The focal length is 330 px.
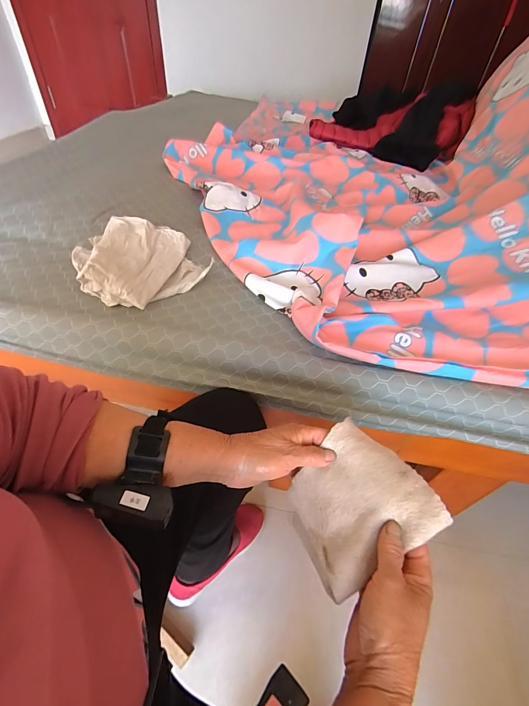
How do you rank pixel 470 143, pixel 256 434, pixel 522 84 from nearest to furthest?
pixel 256 434
pixel 522 84
pixel 470 143

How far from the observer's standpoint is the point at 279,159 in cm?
100.2

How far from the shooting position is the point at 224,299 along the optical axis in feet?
2.022

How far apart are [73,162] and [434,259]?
1.066 m

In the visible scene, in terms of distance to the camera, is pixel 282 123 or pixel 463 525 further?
pixel 282 123

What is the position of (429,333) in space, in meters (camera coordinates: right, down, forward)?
(0.278, -0.033, 0.561)

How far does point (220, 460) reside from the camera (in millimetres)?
333

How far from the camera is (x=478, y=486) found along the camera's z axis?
2.157 feet

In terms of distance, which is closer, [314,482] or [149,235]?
[314,482]

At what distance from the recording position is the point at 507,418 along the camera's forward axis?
50.0cm

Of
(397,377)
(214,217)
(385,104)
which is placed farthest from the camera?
(385,104)

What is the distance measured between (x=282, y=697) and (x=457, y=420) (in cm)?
42.5

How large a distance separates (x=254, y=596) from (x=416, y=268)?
77.0 centimetres

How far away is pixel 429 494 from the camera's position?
32.2 centimetres

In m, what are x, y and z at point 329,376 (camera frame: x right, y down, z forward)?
(0.103, 0.037, 0.521)

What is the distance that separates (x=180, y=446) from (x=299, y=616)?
1.919ft

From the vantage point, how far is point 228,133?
3.456ft

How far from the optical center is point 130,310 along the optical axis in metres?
0.586

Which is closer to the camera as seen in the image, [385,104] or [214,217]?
[214,217]

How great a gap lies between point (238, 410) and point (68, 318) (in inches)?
12.92

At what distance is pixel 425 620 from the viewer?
10.59 inches

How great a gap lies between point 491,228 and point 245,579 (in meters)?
0.917

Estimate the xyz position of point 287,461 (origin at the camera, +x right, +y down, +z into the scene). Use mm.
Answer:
(24, 112, 339)
